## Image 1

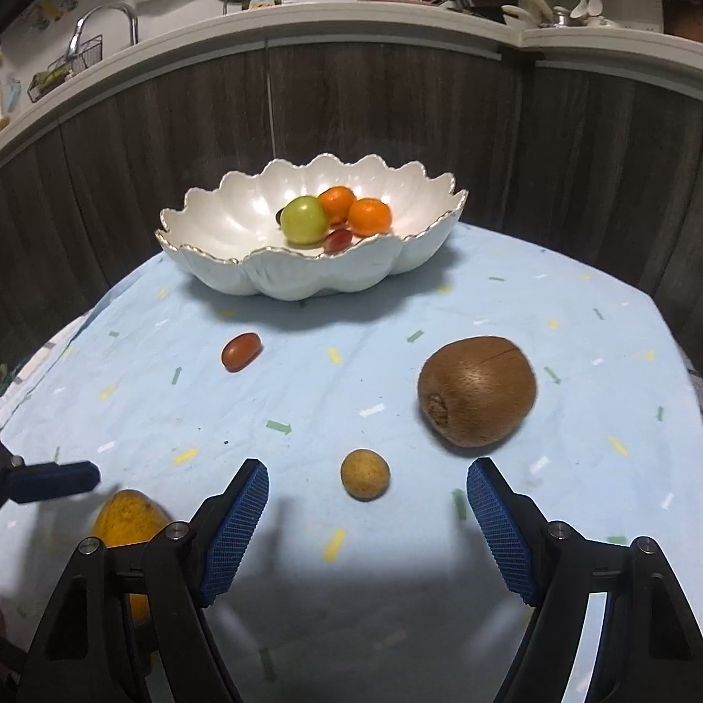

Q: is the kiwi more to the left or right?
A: right
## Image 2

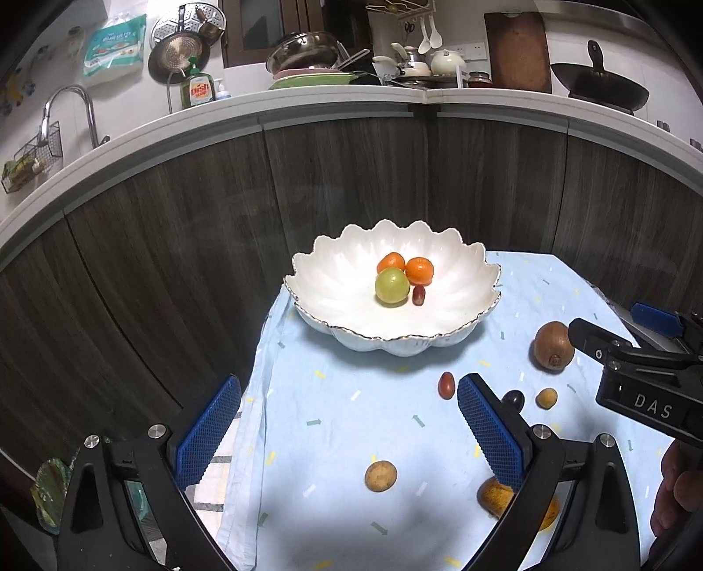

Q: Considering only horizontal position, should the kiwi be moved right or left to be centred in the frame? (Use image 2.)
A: left
